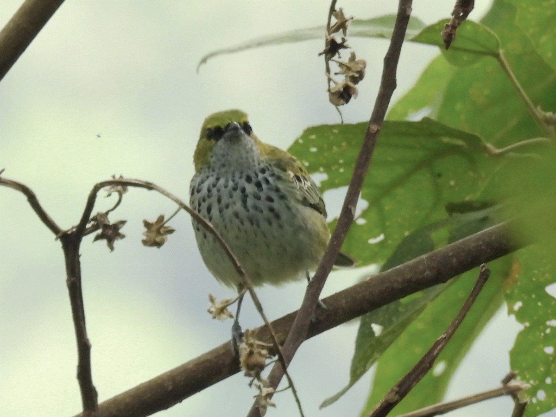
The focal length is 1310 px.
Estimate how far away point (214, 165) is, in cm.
92.0
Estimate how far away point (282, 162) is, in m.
0.916
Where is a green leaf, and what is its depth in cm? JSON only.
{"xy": [319, 33], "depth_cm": 64.3}
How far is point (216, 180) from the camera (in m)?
0.905
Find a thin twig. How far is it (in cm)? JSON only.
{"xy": [80, 322], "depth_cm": 52.0}
